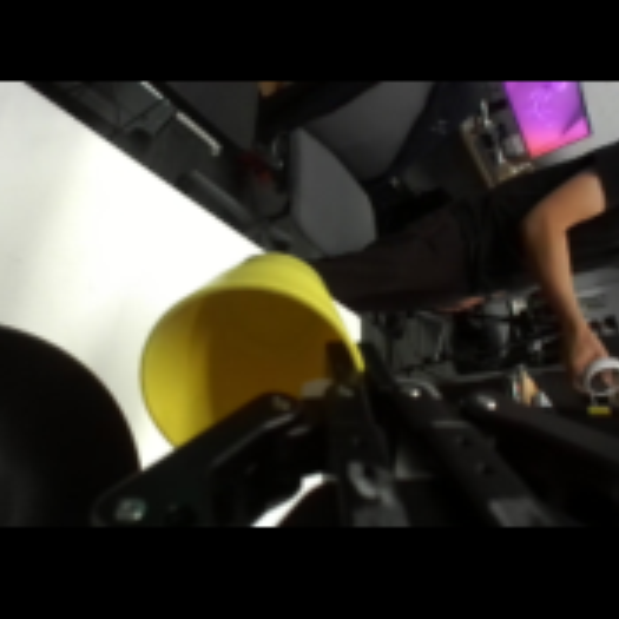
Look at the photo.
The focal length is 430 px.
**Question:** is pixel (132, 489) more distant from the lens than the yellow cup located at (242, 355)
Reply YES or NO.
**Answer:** NO

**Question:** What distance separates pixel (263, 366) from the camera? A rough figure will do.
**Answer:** 20 cm

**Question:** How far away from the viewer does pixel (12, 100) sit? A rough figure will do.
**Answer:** 27 cm

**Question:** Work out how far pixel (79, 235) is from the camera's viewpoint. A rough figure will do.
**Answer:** 29 cm

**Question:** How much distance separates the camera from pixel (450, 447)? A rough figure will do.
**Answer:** 9 cm

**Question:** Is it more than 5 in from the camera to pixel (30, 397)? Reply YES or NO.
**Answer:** YES

